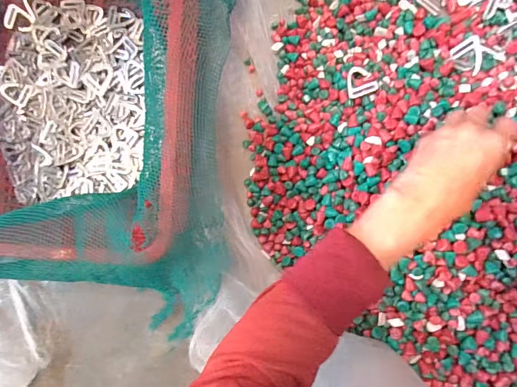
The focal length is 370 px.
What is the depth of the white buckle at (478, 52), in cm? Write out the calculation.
Edges: (449, 53), (505, 58)
True size ≈ 6.6 cm
Apparent size = √((505 − 449)² + (58 − 53)²) = 56 px
Depth = focal length × true size ÷ apparent size = 370 × 6.6 ÷ 56 = 43.6 cm
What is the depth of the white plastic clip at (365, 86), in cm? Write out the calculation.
Edges: (356, 66), (356, 98)
True size ≈ 4.0 cm
Apparent size = 98 − 66 = 32 px
Depth = focal length × true size ÷ apparent size = 370 × 4.0 ÷ 32 = 46.2 cm
